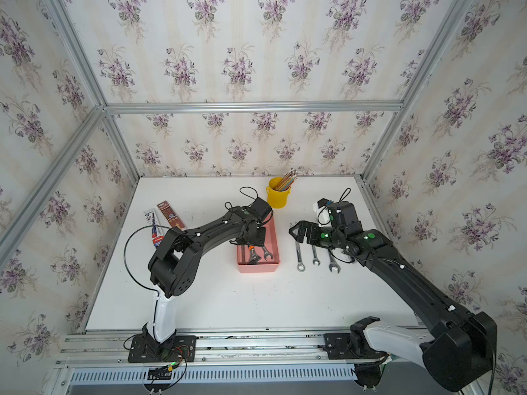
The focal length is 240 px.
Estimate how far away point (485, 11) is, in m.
0.67
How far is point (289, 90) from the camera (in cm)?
94.9
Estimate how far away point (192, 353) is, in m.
0.73
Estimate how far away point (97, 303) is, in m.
0.85
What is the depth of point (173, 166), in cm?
121.5
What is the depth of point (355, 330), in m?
0.68
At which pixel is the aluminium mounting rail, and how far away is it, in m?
(77, 349), 0.759 m
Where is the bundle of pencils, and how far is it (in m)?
(289, 176), 1.010 m
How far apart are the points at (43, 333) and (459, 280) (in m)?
1.27
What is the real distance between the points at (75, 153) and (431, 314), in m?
1.00
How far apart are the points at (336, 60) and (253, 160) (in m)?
0.54
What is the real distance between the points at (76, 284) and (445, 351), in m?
1.00
